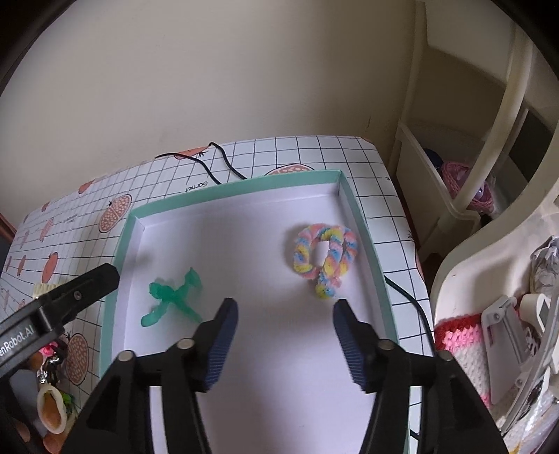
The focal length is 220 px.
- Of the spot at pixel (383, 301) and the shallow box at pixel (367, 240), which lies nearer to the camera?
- Of the two, the spot at pixel (383, 301) and the shallow box at pixel (367, 240), the one nearest the camera is the spot at pixel (383, 301).
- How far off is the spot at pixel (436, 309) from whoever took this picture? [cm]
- In this image, the depth of the spot at pixel (436, 309) is roughly 14.9 centimeters.
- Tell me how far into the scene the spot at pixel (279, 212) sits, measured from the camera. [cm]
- The spot at pixel (279, 212) is at a depth of 20.3 centimeters.
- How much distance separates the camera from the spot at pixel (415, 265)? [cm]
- In this image, the depth of the spot at pixel (415, 265) is roughly 16.8 centimeters.
